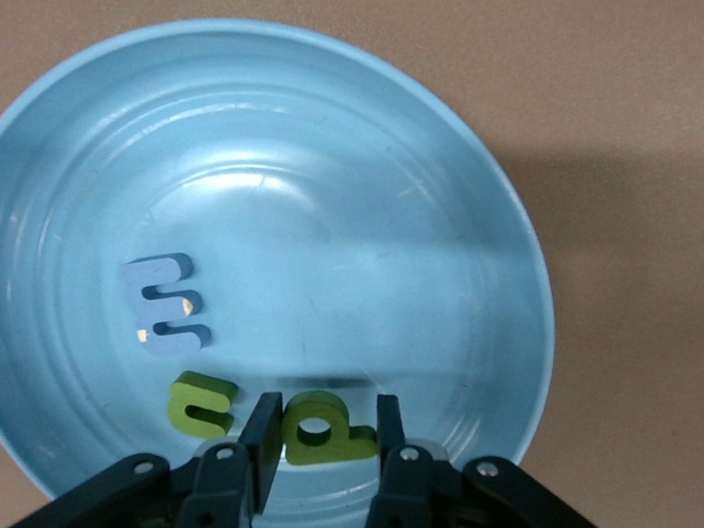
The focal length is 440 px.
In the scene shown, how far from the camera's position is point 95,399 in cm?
17.7

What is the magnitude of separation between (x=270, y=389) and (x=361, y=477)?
5.1cm

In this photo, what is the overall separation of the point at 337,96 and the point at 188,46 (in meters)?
0.044

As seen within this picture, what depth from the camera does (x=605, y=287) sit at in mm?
155

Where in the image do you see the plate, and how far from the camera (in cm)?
[445, 194], 14.2 cm

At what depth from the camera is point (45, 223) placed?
6.10 inches

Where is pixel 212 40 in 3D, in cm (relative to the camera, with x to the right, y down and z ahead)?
(-3.8, -6.1, 12.2)

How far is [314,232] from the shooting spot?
0.505 feet

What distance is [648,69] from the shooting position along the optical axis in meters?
0.136

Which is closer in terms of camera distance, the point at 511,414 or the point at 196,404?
the point at 511,414

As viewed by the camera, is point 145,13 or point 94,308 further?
point 94,308

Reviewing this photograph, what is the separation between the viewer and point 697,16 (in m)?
0.131

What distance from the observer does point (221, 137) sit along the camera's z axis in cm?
14.7

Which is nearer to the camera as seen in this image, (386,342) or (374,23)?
(374,23)

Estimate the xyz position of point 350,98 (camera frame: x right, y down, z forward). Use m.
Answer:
(0.000, -0.049, 0.131)

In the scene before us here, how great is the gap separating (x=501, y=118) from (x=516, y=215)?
0.039 meters

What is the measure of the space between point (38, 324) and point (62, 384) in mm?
26

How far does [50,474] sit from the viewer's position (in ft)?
0.549
